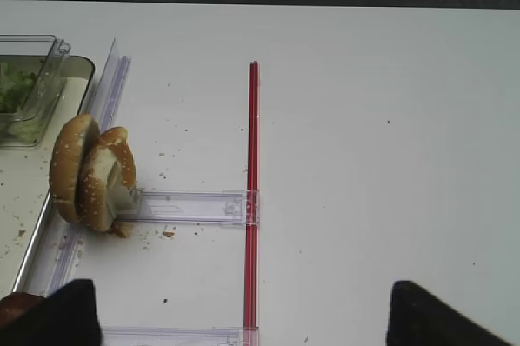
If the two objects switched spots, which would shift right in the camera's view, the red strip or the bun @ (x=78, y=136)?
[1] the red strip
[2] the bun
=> [2]
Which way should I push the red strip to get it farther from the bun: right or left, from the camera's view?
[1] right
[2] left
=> [1]
